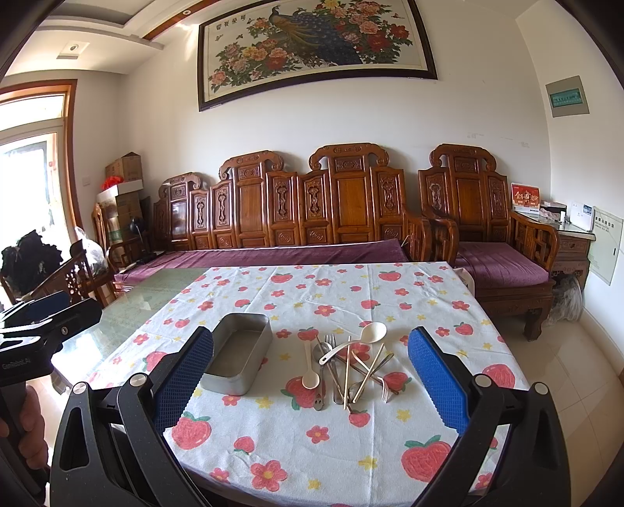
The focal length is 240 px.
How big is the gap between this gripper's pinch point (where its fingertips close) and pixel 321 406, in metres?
0.311

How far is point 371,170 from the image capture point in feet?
4.663

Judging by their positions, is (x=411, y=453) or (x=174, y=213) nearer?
(x=411, y=453)

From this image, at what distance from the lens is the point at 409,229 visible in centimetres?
127.5

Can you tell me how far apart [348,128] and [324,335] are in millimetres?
1383

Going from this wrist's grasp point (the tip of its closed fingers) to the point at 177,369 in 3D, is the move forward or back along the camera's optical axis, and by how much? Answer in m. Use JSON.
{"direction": "back", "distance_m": 0.051}

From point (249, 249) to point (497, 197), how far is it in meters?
1.769

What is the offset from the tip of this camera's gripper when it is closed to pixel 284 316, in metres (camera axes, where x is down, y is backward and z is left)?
(0.107, -0.511, 0.072)

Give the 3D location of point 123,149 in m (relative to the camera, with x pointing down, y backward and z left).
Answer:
(-1.231, -1.780, 2.020)

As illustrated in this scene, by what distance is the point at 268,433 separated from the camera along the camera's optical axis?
0.310 metres

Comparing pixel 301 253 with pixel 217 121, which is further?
pixel 217 121

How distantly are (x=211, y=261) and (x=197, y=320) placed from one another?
0.894 meters

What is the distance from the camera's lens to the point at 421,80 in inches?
45.41

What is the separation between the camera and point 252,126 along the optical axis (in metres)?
1.518

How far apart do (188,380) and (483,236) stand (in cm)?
172.5

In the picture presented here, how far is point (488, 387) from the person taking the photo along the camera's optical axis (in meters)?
0.058

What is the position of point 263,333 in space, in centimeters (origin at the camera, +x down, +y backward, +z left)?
(15.0, -49.2, 10.2)

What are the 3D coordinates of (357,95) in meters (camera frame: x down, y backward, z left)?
(-1.125, -1.303, -0.316)

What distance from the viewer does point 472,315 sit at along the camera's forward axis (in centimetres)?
51.7

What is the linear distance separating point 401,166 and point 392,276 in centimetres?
98.8

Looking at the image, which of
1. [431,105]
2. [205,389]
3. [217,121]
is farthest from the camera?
[217,121]

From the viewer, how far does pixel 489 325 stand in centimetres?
46.6

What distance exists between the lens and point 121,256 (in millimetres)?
1502

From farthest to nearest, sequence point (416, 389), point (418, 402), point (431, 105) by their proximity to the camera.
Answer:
point (431, 105)
point (416, 389)
point (418, 402)

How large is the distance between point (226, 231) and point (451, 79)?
6.654 feet

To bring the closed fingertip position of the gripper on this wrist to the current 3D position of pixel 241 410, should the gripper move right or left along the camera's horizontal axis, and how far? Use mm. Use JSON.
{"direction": "left", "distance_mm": 125}

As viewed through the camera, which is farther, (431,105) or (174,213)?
(174,213)
